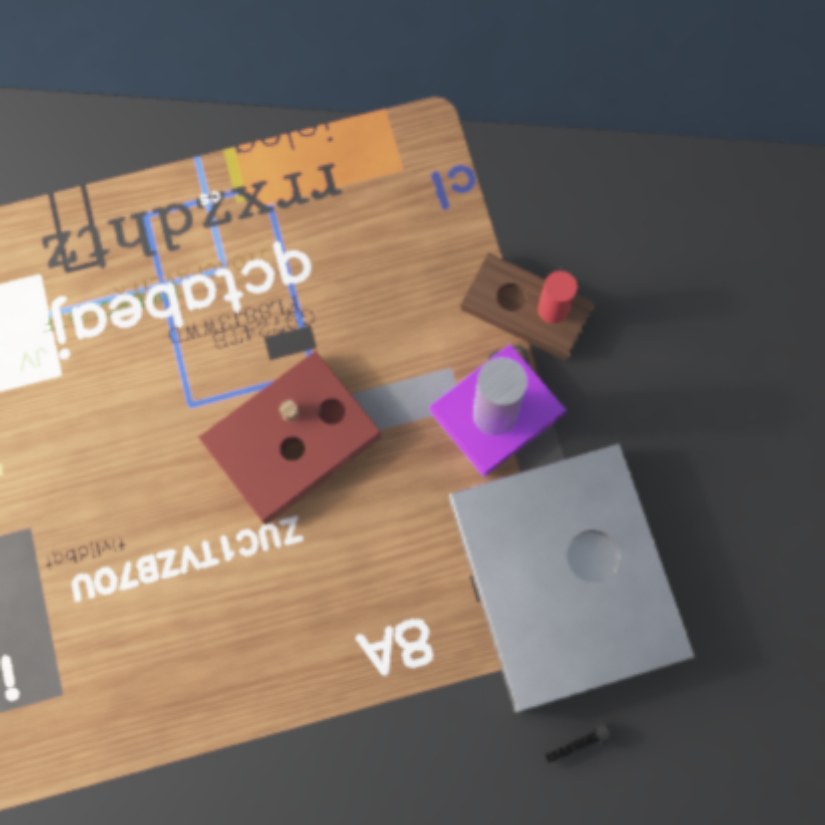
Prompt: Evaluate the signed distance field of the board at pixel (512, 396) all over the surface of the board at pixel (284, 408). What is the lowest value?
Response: 0.032 meters.

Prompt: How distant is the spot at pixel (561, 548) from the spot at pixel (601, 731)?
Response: 0.101 meters.

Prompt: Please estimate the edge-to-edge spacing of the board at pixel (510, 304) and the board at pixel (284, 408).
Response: 0.086 meters.

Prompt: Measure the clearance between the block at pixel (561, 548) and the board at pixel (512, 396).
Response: 0.007 meters.

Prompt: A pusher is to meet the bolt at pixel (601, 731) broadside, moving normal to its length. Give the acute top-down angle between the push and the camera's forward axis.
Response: 24°.

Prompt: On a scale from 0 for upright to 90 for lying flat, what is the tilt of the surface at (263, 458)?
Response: 90°.

